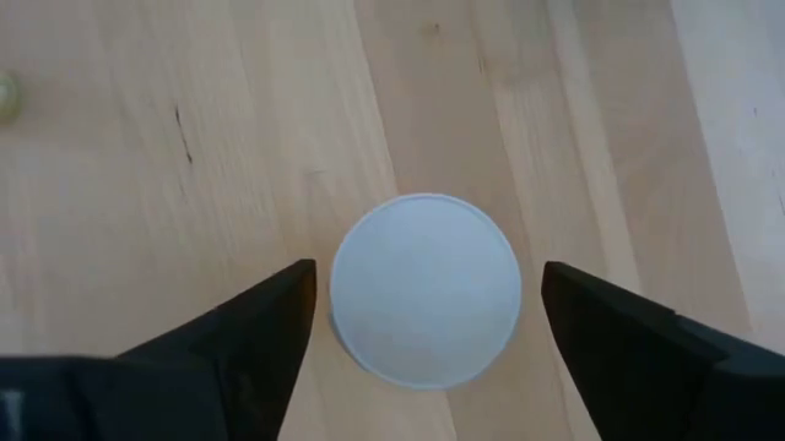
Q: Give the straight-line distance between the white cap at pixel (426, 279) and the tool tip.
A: 0.024 metres
